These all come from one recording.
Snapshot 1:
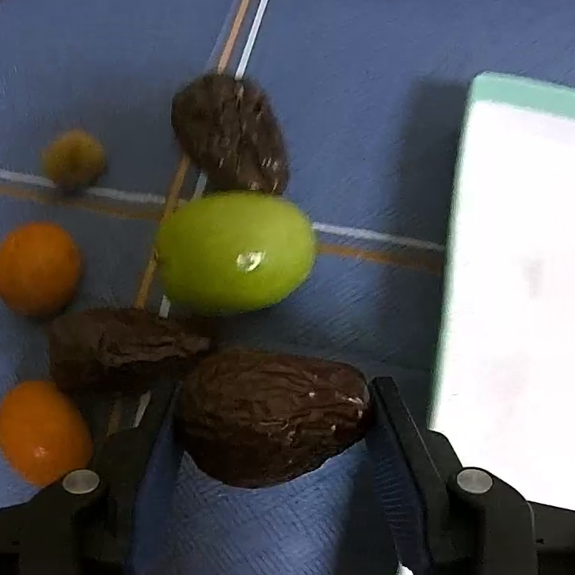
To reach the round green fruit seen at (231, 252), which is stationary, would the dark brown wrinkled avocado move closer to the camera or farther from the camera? farther
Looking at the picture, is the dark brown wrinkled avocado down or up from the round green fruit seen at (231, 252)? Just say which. down
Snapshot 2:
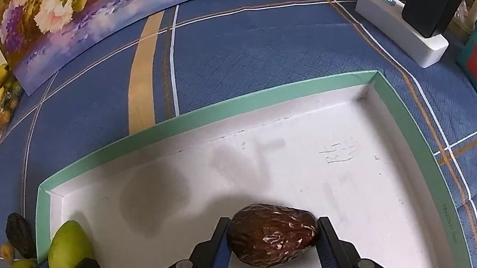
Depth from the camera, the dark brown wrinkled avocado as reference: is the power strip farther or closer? farther
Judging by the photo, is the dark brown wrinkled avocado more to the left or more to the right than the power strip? left
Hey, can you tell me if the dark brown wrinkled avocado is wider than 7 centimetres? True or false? false
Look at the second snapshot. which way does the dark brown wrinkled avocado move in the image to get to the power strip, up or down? up
